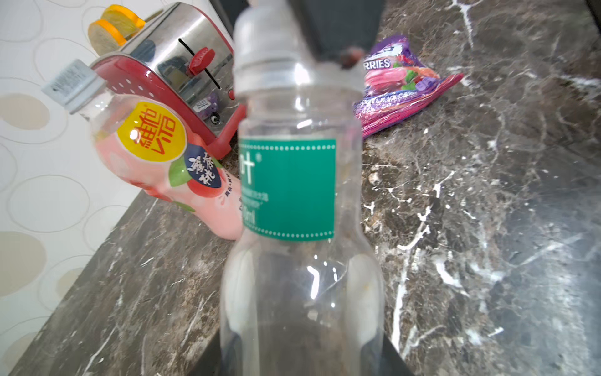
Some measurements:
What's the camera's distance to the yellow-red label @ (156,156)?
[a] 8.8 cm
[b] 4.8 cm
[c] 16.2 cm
c
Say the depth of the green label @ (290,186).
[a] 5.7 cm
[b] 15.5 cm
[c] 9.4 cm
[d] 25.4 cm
a
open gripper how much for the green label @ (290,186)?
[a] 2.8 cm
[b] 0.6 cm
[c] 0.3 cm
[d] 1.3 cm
a
